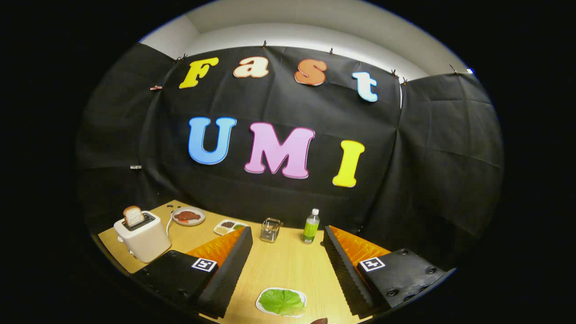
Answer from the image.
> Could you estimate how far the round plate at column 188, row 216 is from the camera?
about 639 mm
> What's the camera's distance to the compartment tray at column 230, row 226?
about 644 mm
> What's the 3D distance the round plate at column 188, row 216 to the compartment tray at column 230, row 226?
about 261 mm
